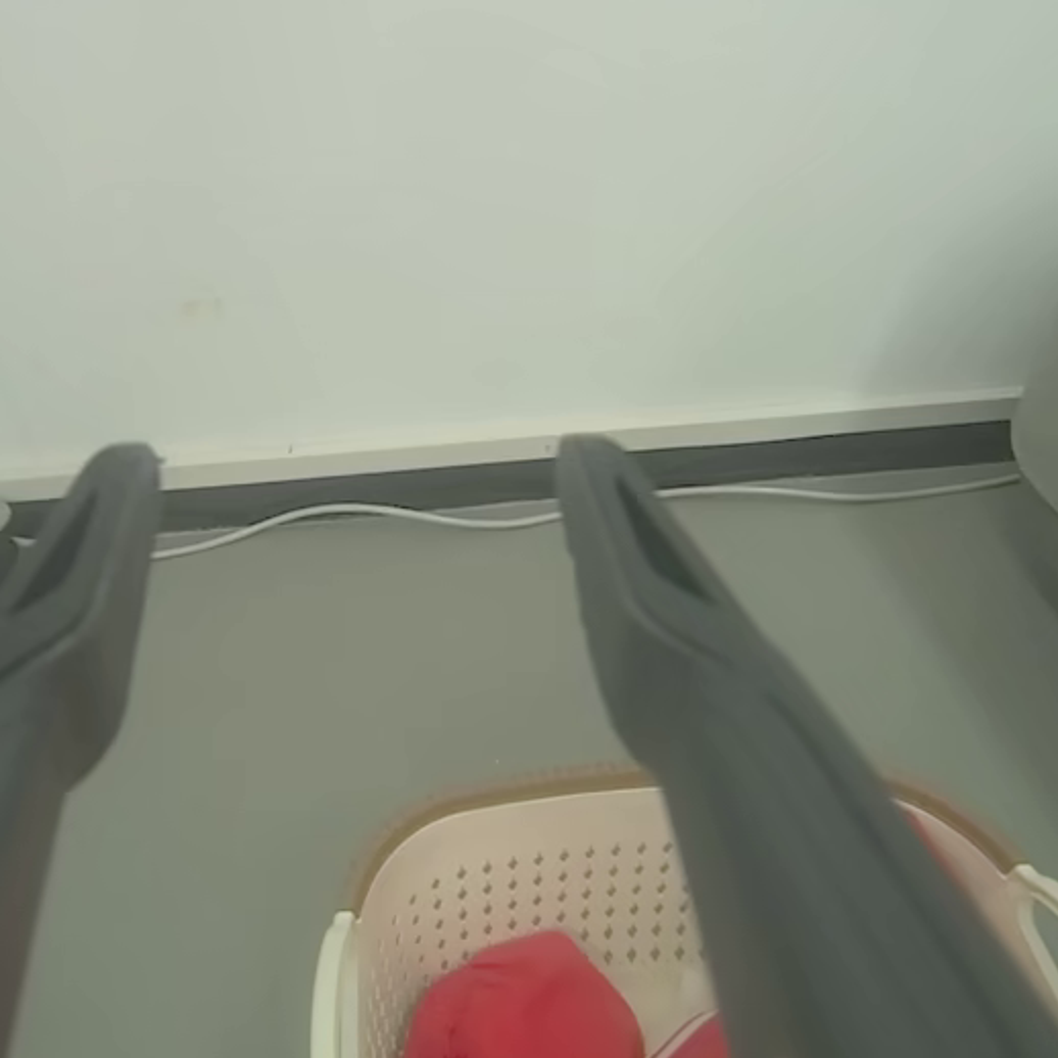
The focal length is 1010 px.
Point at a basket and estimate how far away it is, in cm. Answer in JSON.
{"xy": [499, 885], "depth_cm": 49.4}
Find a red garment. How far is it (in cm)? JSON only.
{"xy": [517, 1016], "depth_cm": 46.4}
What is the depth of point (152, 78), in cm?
65.5
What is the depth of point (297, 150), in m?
0.69
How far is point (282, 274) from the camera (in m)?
0.74
